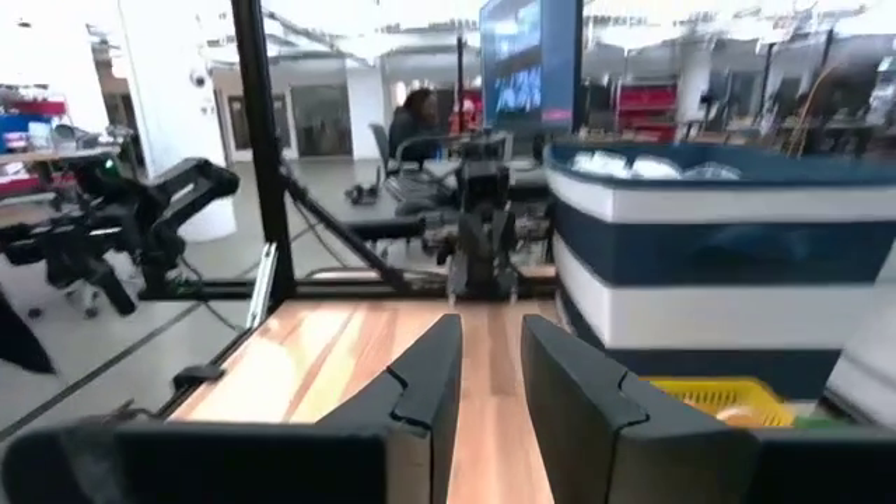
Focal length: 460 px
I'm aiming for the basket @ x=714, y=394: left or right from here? right
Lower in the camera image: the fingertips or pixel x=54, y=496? pixel x=54, y=496
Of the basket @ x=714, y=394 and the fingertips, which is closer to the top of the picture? the fingertips
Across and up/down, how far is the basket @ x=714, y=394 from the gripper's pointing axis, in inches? right: 10.1; down: 9.3
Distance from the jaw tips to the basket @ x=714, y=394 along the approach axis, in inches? 11.0
